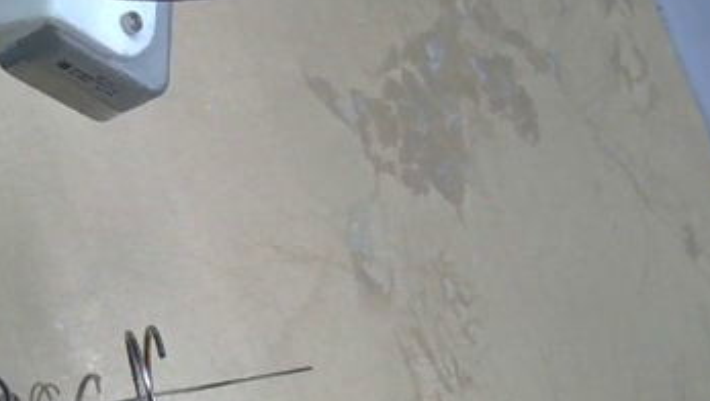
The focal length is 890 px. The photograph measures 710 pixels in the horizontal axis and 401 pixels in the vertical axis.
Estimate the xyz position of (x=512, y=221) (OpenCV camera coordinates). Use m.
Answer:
(0.089, 0.013, 0.547)

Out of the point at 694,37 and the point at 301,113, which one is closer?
the point at 301,113

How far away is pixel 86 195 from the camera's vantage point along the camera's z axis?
1.244 ft

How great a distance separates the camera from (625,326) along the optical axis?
58.6 cm

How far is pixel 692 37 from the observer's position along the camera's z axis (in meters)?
0.71

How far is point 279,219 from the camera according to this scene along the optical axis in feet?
1.45

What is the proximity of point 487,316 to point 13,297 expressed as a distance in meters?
0.27

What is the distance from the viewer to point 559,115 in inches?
23.65

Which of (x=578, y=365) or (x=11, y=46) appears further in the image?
(x=578, y=365)

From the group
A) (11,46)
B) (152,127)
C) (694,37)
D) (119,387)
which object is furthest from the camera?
(694,37)

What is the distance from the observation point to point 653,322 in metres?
0.60

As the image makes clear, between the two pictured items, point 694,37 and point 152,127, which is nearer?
point 152,127

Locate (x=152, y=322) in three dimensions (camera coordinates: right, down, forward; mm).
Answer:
(-89, 54, 383)

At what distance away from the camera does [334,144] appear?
477mm

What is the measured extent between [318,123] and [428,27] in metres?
0.11

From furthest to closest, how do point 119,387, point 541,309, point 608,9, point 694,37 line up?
point 694,37
point 608,9
point 541,309
point 119,387

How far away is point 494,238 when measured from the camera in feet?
1.75

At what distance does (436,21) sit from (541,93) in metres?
0.09

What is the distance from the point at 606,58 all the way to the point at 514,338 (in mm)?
228

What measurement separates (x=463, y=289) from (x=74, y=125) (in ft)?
0.77

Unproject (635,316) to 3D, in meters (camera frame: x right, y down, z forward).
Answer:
(0.170, 0.073, 0.595)

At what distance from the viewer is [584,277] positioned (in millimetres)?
574

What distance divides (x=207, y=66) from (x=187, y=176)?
0.199 feet
